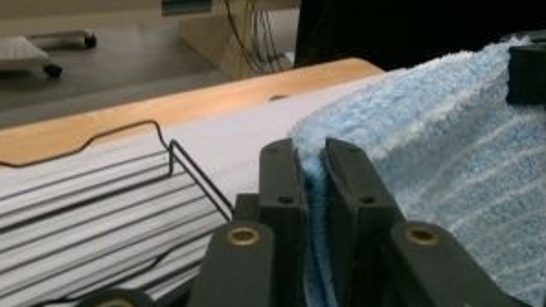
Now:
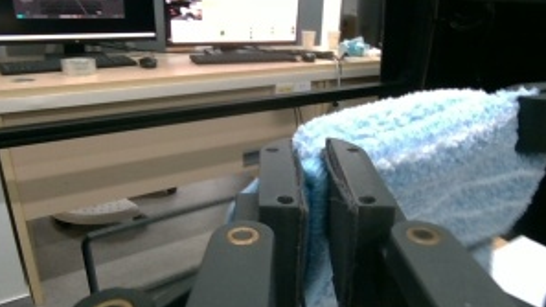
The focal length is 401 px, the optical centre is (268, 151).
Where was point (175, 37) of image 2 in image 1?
out of view
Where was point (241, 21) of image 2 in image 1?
out of view
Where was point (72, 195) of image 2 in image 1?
out of view
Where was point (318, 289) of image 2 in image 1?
moved
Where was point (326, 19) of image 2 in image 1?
out of view
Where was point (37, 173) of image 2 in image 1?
out of view
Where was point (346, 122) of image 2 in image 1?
moved
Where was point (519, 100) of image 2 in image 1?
moved
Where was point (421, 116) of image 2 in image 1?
moved
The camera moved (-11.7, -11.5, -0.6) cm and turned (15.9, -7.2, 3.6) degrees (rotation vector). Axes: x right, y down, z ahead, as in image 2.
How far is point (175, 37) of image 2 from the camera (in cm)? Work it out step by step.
In image 1: out of view, so can't triangulate
Depth by eye: about 162.5 cm
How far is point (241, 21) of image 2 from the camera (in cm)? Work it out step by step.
In image 1: out of view, so can't triangulate
Depth by eye: about 172.2 cm
